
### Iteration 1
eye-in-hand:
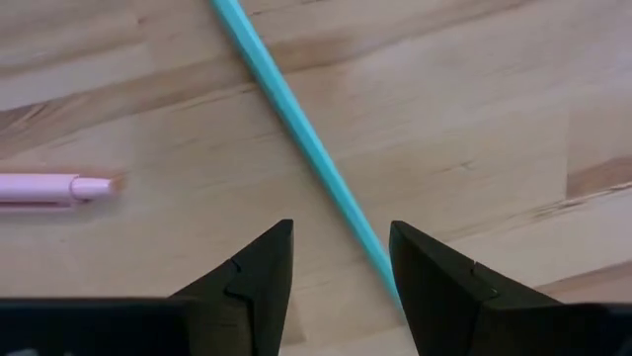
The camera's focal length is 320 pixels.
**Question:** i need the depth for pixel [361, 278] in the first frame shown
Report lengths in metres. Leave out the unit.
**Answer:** 0.138


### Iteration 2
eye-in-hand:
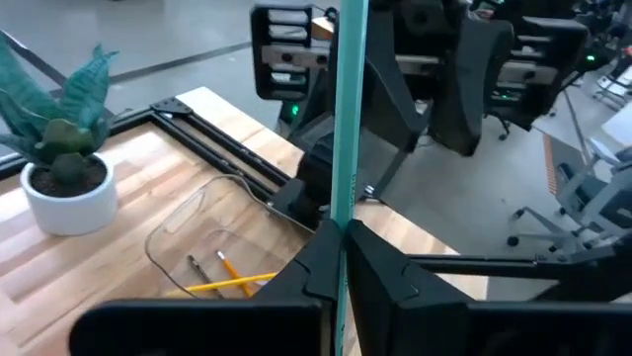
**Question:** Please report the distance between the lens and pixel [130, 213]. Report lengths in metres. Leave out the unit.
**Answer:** 0.489

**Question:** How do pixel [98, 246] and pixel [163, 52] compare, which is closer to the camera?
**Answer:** pixel [98, 246]

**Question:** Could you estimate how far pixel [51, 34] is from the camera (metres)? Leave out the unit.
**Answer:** 2.275

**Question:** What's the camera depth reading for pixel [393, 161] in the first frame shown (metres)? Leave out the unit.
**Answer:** 0.122

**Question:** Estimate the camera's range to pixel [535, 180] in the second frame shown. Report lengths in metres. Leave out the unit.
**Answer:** 3.021


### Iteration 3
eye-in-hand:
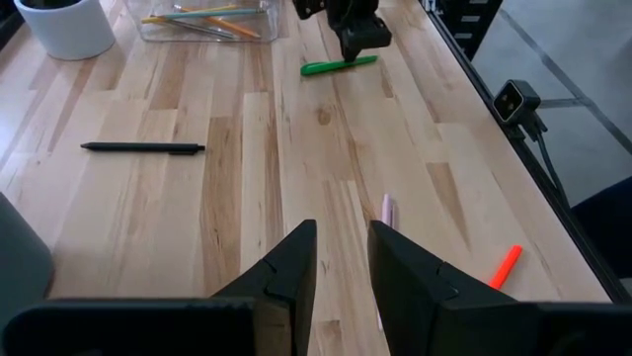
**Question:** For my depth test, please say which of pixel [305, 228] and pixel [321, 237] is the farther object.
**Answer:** pixel [321, 237]


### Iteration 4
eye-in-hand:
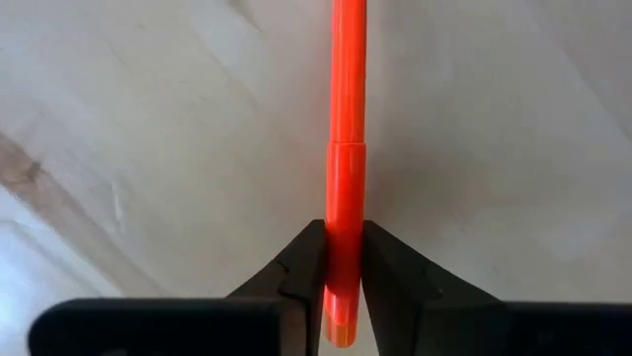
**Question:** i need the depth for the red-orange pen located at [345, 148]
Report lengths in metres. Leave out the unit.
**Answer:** 0.093

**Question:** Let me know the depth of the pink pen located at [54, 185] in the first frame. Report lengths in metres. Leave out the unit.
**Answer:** 0.104


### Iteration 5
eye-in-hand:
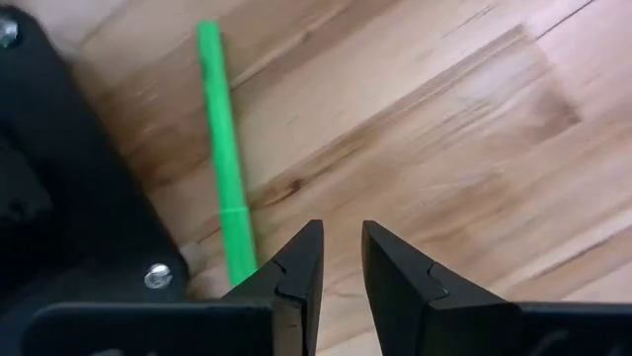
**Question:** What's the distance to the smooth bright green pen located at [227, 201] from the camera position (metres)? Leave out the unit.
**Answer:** 0.126

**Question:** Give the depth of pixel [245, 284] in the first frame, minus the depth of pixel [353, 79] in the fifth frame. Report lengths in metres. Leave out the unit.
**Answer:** -0.065

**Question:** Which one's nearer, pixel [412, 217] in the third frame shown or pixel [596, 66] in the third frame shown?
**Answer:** pixel [412, 217] in the third frame shown

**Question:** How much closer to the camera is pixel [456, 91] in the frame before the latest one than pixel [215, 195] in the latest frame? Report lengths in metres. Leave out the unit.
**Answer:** 0.030

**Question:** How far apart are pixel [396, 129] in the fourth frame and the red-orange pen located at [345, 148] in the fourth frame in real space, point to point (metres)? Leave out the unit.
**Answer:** 0.028

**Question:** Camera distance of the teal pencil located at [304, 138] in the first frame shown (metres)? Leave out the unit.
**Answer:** 0.111

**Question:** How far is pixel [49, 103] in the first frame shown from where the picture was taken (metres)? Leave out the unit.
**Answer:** 0.099

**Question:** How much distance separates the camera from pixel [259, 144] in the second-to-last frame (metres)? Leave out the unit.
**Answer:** 0.112

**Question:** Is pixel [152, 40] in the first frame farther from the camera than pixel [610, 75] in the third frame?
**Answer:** nope

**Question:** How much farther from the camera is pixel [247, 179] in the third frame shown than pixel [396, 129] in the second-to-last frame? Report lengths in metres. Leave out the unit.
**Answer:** 0.261

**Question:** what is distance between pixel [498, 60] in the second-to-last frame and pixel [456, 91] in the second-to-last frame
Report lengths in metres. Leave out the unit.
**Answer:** 0.017

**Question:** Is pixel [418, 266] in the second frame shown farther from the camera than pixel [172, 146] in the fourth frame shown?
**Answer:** nope

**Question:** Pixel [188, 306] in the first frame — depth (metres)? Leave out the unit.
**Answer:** 0.035

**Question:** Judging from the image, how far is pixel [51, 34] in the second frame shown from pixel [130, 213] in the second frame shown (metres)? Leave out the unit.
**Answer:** 2.654

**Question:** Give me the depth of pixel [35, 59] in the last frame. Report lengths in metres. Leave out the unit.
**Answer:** 0.118

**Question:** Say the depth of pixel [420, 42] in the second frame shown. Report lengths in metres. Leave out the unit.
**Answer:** 0.169

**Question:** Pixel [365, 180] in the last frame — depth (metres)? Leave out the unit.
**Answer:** 0.132

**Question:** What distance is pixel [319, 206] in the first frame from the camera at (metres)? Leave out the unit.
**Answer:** 0.124

